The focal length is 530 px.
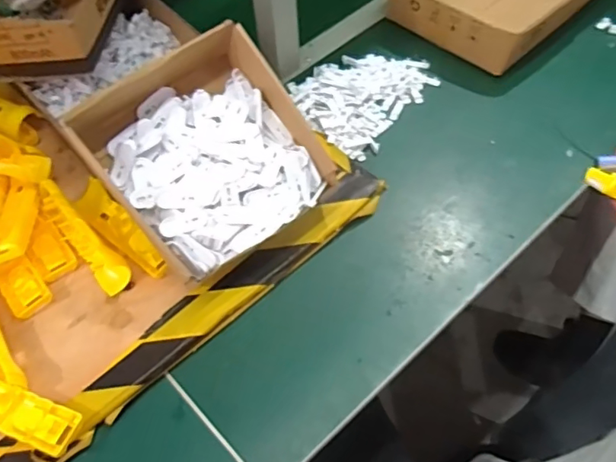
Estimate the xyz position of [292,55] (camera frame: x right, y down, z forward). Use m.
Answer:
(-0.023, -0.239, 0.754)

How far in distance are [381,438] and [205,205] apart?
0.345 m

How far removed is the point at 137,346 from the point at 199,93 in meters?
0.286

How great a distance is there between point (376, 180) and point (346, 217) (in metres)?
0.059

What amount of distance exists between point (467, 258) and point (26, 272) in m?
0.493

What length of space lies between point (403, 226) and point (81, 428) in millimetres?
411

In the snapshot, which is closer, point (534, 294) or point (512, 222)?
point (512, 222)

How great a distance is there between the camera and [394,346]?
0.558 metres

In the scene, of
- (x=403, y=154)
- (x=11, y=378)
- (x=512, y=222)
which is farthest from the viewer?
(x=403, y=154)

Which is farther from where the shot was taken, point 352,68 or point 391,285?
point 352,68

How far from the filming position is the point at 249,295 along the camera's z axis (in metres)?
0.572

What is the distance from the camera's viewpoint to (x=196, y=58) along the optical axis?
1.923ft

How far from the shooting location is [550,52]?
2.593 feet

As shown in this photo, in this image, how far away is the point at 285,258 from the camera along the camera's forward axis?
0.598 metres

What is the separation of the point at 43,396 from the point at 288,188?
0.331 m

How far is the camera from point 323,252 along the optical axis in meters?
0.596

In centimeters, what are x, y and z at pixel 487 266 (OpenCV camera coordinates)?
(19.8, 4.2, 59.2)

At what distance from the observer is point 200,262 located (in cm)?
54.2

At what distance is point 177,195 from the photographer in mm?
558

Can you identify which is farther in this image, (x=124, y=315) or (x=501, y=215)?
(x=501, y=215)

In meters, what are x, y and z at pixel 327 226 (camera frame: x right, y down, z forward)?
(0.021, -0.003, 0.619)

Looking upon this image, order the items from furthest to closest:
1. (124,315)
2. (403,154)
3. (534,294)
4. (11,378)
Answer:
(534,294)
(403,154)
(124,315)
(11,378)

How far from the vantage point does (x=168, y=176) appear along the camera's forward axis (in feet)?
1.852
